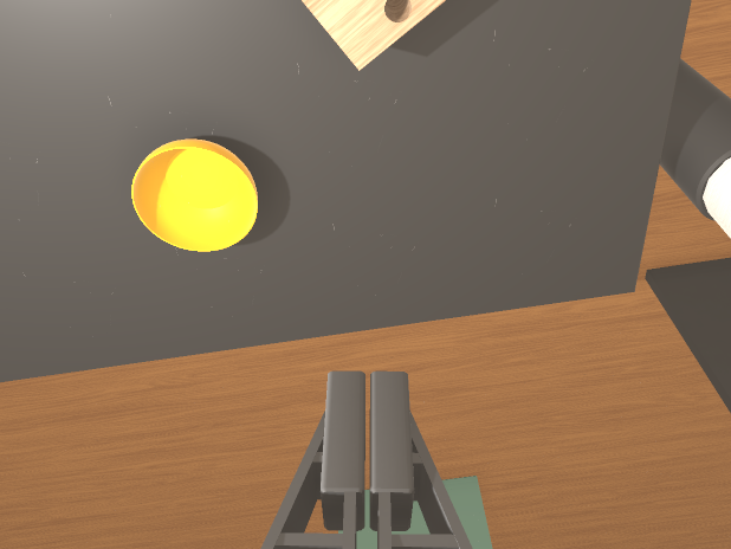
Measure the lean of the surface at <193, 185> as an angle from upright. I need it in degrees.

90

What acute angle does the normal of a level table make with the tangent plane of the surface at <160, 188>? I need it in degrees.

46

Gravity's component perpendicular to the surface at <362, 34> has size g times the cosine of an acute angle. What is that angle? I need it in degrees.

0

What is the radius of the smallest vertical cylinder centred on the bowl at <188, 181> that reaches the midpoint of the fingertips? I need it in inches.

9

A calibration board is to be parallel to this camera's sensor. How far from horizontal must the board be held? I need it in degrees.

40

